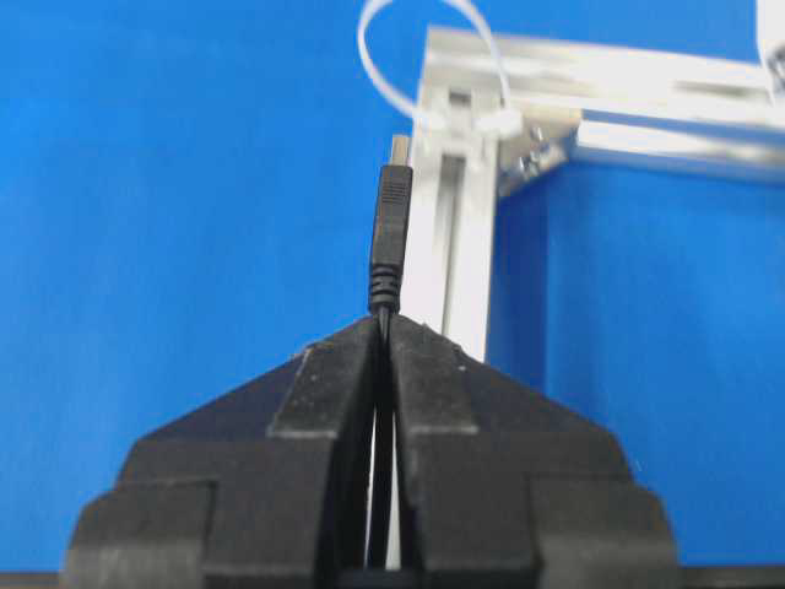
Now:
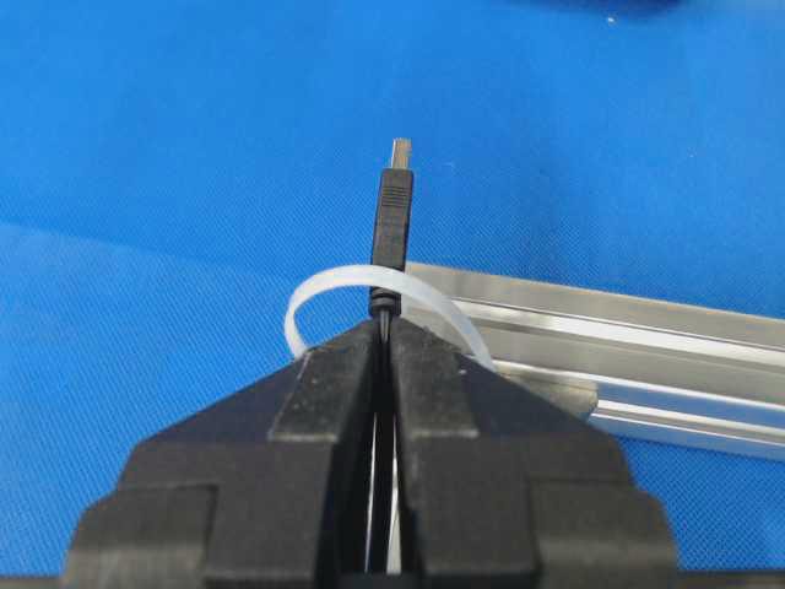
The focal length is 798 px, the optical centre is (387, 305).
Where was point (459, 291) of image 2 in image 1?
[480, 52]
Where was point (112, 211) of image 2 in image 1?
[208, 24]
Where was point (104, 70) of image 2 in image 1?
out of view
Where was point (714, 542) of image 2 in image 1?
[672, 231]
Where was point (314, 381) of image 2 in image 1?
on the gripper
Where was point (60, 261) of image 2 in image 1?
[173, 59]
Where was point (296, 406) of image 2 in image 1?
on the gripper
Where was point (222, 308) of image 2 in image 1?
[299, 88]
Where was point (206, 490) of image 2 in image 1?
on the gripper
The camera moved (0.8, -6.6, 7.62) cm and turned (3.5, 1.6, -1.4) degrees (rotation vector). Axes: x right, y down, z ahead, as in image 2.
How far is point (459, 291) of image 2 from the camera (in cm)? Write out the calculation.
Same point in image 1: (480, 52)
Lens distortion: small
Without the rotation = (480, 52) rotated by (-3.5, -1.6, 1.4) degrees = (462, 107)
Shift in y = 107 − 291 = -184 px
Pixels from centre = 107 − 305 = -198 px
Depth = (focal length × move down − pixels from centre × move ahead) / shift = (798 × (-6.6) − (-198) × 7.62) / (-184) = (-5266.8 − (-1508.76)) / (-184) = -3758.04 / (-184) = 20.4 cm
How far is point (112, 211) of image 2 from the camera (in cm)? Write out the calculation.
Same point in image 1: (208, 24)
Lens distortion: small
Without the rotation = (208, 24) rotated by (-3.5, -1.6, 1.4) degrees = (194, 72)
Shift in y = 72 − 211 = -139 px
Pixels from centre = 72 − 305 = -233 px
Depth = (focal length × move down − pixels from centre × move ahead) / shift = (798 × (-6.6) − (-233) × 7.62) / (-139) = (-5266.8 − (-1775.46)) / (-139) = -3491.34 / (-139) = 25.1 cm
